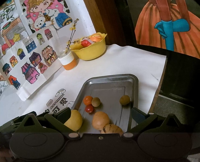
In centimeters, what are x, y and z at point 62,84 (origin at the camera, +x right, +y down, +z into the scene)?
(-18.8, -0.8, 43.4)

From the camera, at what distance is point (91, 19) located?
18.88 inches

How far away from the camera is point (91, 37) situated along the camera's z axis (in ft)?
1.58

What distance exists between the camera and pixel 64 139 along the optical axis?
1.89 inches

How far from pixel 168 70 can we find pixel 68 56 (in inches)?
29.75

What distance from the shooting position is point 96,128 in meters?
0.21

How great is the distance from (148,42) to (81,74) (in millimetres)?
552

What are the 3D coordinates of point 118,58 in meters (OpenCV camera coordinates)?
(0.084, -0.135, 0.438)

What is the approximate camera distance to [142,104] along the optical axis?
0.24 m

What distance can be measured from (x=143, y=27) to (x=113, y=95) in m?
0.56

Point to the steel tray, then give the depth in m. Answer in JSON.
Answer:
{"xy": [132, 80], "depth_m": 0.292}

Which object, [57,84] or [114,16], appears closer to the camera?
[57,84]

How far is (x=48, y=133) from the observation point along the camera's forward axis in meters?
0.05

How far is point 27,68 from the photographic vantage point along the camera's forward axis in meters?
0.35

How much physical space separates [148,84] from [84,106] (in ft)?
0.73

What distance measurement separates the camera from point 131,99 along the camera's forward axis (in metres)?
0.25

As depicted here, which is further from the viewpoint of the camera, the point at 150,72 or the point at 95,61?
the point at 95,61

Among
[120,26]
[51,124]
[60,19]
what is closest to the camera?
[51,124]
